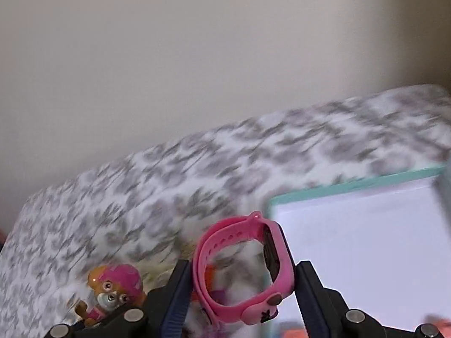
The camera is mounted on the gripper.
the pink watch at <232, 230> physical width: 45 millimeters
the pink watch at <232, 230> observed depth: 136 millimeters
